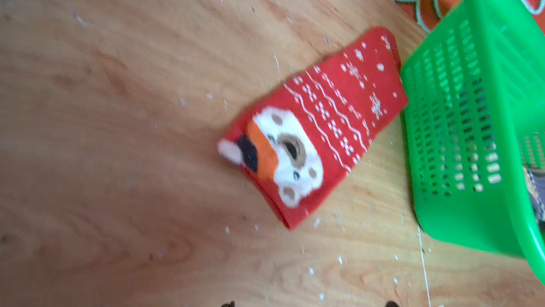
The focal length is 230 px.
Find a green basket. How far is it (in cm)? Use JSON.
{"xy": [493, 117], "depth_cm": 15.2}
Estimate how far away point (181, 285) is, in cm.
11.7
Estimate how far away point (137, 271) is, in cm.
10.9
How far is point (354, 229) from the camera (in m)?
0.19
